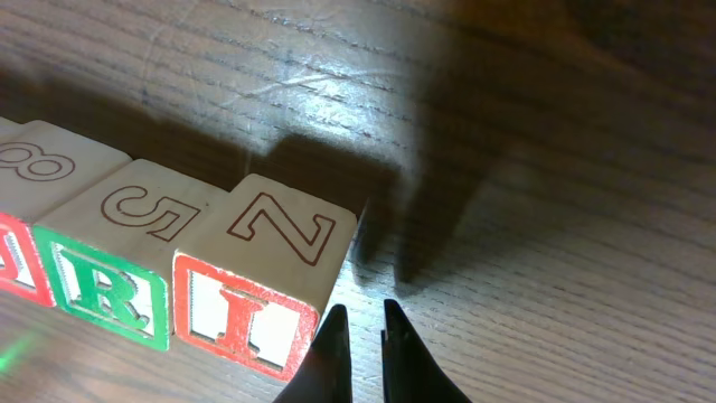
Question: Let me know the depth of point x=383, y=290. Give it in inches. Leave out the unit.
Answer: 4.0

Question: Give me the range from the camera to point x=452, y=16. Give it in inches. Leave out the unit.
Answer: 2.4

Question: Is point x=468, y=300 or is point x=370, y=64 the farther one from the camera?
Answer: point x=468, y=300

Question: From this vantage point, how far off is point x=327, y=346 in inches? Leave out the unit.
Answer: 2.8

Question: Find the depth of point x=264, y=227. Give it in inches. Leave out the unit.
Answer: 3.0

Question: Estimate depth: point x=171, y=72. Give it in inches. Leave out the unit.
Answer: 3.2

